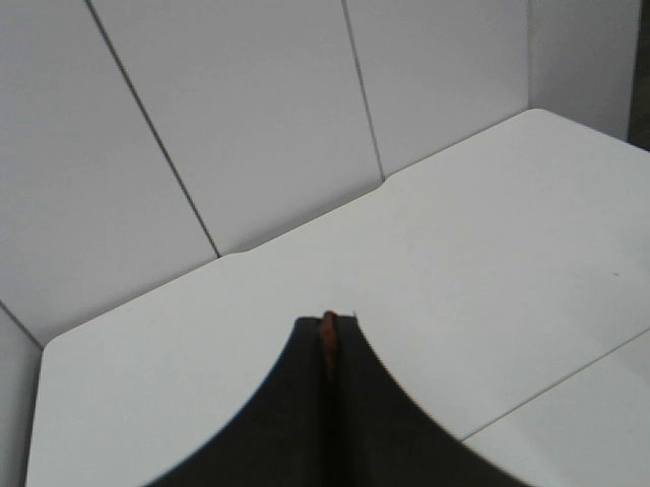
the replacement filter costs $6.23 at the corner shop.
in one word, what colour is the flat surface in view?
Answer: white
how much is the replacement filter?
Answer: it's $6.23
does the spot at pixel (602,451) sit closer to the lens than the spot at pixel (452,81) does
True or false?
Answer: true
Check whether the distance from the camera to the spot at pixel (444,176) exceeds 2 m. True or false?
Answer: false
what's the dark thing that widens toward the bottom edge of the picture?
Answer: it looks like the camera's own gripper, dark with a reddish-brown tip.
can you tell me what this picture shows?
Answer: a dark gripper with a reddish-brown tip points at a mostly bare white surface with pale grey panels behind it.
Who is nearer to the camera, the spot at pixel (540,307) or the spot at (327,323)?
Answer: the spot at (327,323)
